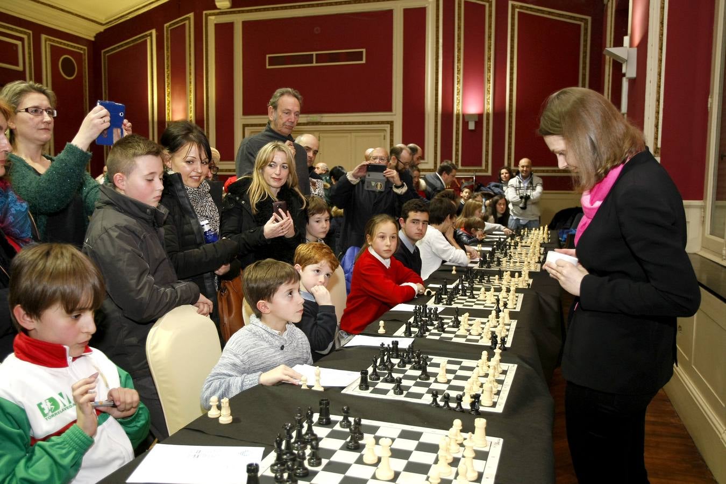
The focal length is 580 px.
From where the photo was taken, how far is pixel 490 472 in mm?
1249

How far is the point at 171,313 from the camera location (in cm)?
193

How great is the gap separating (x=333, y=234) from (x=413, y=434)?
323 centimetres

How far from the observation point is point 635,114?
6004 mm

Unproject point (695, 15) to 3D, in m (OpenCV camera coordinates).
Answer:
(2.45, -1.67, 4.26)

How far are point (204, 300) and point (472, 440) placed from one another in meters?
1.43

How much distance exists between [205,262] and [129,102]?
10.6m

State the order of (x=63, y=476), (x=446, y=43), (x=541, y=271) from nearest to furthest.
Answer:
(x=63, y=476) < (x=541, y=271) < (x=446, y=43)

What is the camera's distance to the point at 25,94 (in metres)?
2.34

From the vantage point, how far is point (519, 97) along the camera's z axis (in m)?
9.71

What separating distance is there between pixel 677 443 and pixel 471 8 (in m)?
8.22

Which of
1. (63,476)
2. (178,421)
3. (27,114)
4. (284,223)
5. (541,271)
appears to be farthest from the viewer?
(541,271)

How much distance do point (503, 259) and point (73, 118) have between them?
1005 cm

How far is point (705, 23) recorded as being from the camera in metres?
4.10

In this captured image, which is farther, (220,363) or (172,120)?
(172,120)

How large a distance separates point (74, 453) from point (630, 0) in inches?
298

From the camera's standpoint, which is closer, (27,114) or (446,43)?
(27,114)

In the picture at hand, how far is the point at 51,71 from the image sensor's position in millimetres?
10781

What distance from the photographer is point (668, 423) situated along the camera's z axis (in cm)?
344

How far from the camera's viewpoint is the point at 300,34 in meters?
10.6

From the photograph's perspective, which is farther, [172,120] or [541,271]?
[172,120]

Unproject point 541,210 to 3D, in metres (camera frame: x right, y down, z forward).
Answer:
(3.03, -0.54, 9.77)

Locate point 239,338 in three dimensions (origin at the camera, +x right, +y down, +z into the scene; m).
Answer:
(-0.42, 0.33, 1.97)
